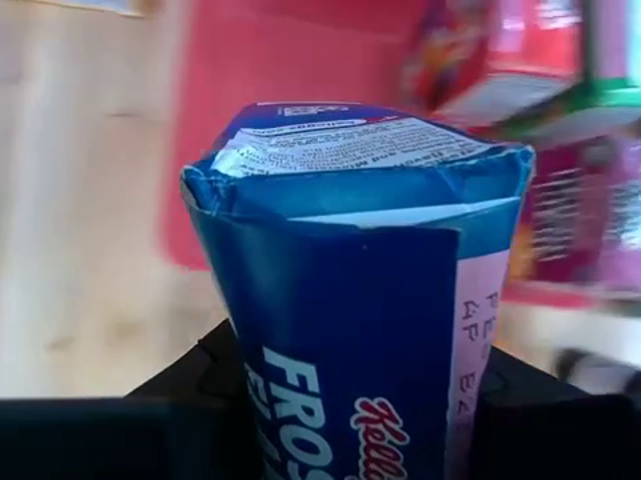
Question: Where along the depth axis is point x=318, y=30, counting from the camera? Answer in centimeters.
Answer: 30.2 cm

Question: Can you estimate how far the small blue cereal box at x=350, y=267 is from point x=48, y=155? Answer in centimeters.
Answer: 29.1 cm

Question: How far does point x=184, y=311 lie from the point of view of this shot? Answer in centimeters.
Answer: 28.3 cm

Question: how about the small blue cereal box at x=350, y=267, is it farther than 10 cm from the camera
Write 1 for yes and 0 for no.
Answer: 0

